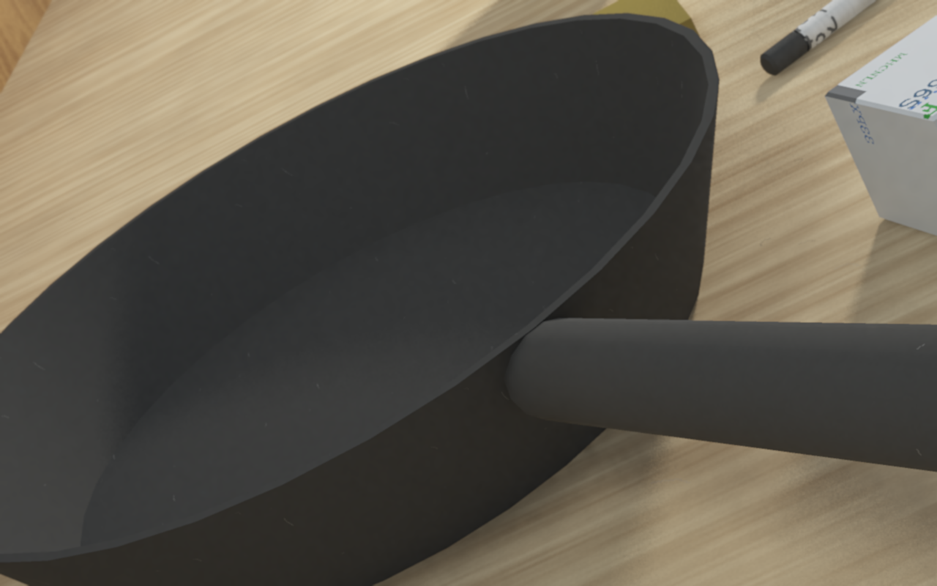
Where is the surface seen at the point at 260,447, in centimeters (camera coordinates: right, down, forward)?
(-5.6, 4.2, 51.4)

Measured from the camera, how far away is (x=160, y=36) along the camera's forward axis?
102.1 centimetres

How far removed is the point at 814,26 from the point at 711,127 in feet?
0.452

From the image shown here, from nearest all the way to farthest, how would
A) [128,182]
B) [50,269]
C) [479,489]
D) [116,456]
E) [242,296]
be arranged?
[479,489] < [116,456] < [242,296] < [50,269] < [128,182]

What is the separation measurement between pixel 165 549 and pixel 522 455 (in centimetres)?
8.1

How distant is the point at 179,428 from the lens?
55.2 centimetres

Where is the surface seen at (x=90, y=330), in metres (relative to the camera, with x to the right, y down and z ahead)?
(-0.116, 0.012, 0.581)

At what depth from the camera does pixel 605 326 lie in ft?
1.218

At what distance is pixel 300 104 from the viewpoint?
787 mm

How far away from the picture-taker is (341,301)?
1.883ft

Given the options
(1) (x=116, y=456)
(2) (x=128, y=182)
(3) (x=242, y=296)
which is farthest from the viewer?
(2) (x=128, y=182)

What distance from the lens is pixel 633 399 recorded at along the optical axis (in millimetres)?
350

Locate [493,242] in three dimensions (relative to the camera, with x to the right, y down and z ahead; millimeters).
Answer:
(7, -15, 556)

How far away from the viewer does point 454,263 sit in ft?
1.828

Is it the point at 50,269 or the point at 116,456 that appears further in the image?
the point at 50,269

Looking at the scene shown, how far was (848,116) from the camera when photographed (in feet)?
1.460

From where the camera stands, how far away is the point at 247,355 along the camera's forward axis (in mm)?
574

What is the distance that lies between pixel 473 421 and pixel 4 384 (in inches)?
8.01

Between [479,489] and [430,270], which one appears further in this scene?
[430,270]

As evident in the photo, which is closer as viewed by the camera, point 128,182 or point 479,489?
point 479,489

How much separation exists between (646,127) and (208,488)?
157 millimetres

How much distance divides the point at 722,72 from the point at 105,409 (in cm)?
21.7

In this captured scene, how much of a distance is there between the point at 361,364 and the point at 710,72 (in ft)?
0.428
